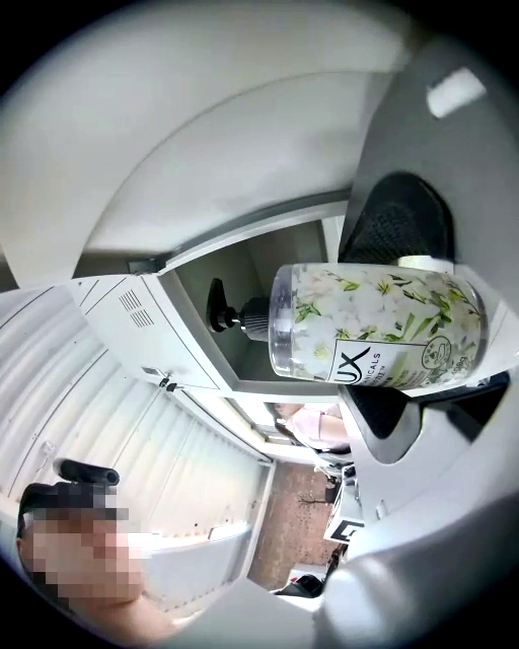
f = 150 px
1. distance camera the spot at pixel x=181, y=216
Around 8.5 cm.
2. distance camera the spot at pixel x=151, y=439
Its depth is about 119.7 cm.
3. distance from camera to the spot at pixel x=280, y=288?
That's 7.0 cm.
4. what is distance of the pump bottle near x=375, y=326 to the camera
The pump bottle near x=375, y=326 sits about 5.6 cm away.
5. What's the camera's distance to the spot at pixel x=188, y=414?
Estimated at 176.5 cm.
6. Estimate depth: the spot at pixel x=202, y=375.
About 27.8 cm.
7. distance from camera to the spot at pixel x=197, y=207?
Roughly 8.0 cm.
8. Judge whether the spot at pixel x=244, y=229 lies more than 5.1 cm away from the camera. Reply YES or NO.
YES.
